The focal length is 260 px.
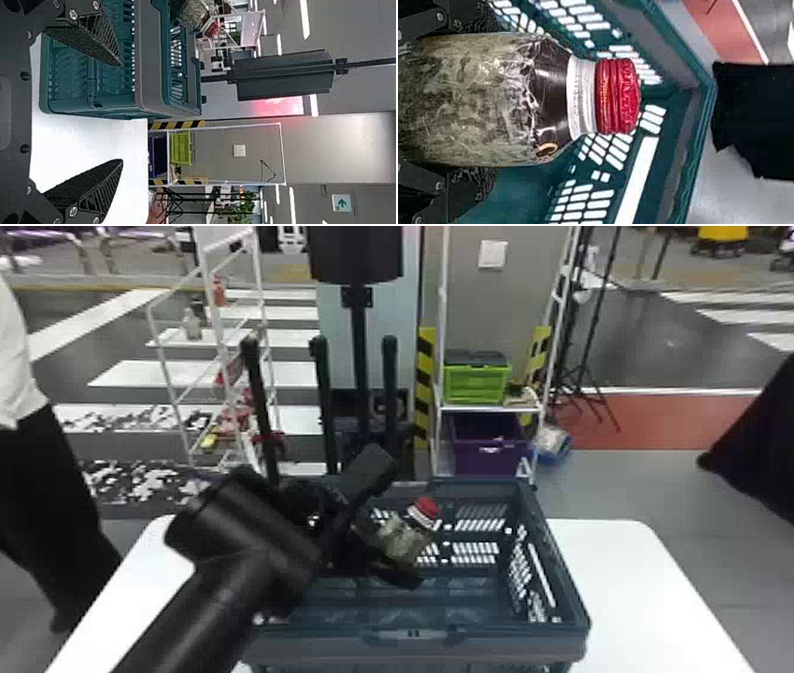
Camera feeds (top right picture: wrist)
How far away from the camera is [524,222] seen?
1.390 feet

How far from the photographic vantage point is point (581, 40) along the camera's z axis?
340mm

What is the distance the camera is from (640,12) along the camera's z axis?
255 millimetres

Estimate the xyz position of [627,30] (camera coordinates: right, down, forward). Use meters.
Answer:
(0.035, -0.092, 0.283)

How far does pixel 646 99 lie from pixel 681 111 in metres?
0.068

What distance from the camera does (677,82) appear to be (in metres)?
0.337

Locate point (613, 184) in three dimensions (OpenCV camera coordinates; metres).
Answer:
(0.024, 0.102, 0.366)

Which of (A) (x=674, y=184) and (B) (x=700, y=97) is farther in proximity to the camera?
(B) (x=700, y=97)

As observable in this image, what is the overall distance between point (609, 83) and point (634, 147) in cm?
25.2

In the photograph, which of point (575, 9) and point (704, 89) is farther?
point (704, 89)

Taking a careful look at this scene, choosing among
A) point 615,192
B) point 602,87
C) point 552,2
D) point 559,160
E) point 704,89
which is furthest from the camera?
point 559,160

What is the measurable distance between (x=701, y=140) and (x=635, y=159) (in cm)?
10.0

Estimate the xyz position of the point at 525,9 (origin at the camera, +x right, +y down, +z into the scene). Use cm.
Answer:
(-8.8, -13.0, 31.6)

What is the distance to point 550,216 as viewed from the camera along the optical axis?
0.429m

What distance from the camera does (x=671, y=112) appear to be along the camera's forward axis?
0.346 m

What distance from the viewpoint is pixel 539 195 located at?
443mm

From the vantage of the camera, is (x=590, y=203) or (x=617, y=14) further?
(x=590, y=203)

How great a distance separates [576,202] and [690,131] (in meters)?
0.205

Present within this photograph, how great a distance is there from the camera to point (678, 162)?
300mm

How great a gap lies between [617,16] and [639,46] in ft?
0.168

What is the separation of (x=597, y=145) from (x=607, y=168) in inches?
2.24

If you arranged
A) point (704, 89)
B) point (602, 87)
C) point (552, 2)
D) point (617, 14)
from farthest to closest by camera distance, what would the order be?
point (704, 89)
point (552, 2)
point (617, 14)
point (602, 87)

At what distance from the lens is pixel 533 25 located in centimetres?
34.6
